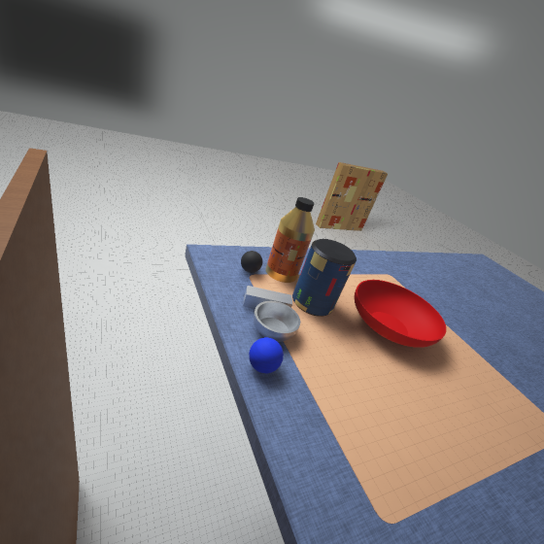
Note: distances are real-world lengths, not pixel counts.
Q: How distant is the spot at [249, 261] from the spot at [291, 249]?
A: about 7.8 cm
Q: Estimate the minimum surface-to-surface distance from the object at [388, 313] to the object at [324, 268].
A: about 2.6 cm
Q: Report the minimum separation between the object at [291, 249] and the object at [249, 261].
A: about 1.4 cm
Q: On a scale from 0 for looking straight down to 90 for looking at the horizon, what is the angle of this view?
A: about 59°
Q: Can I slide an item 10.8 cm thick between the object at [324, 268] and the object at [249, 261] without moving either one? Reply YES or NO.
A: NO
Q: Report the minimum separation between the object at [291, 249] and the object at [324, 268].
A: about 2.5 cm
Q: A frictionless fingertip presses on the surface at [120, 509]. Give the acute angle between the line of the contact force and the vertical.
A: about 0°
